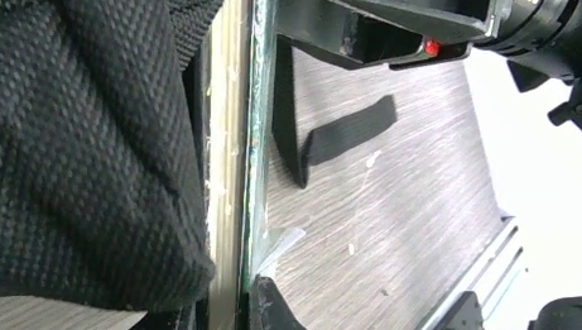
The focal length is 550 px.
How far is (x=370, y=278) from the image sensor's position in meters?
0.434

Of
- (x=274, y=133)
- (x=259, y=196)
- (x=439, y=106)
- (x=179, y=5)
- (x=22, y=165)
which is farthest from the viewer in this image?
(x=439, y=106)

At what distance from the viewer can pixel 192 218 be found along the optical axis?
90 mm

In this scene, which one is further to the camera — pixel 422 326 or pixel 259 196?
pixel 422 326

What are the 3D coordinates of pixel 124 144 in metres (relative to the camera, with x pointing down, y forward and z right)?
(-0.003, 0.081, -0.025)

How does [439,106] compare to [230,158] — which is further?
[439,106]

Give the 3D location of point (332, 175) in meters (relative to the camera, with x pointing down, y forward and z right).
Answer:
(0.008, 0.417, 0.030)

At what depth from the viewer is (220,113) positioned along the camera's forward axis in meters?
0.114

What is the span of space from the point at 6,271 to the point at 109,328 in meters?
0.181

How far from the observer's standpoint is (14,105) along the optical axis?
0.071m

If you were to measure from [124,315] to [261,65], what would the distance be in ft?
0.570

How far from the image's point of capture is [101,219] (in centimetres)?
7.8

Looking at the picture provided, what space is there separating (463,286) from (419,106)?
19.0 centimetres

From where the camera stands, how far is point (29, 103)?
0.072 m

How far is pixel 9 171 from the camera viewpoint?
7.2 cm

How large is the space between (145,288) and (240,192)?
3.9 centimetres

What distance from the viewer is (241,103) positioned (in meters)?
0.116

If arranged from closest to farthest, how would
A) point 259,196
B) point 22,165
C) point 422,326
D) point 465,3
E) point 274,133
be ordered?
point 22,165 → point 259,196 → point 465,3 → point 274,133 → point 422,326

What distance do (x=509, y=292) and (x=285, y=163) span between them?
446 mm

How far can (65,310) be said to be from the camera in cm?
22.3

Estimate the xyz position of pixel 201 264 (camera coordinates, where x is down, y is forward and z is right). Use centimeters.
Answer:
(1.7, 9.2, -1.6)

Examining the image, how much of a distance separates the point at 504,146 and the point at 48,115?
723 millimetres

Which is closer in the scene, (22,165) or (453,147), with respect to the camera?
(22,165)
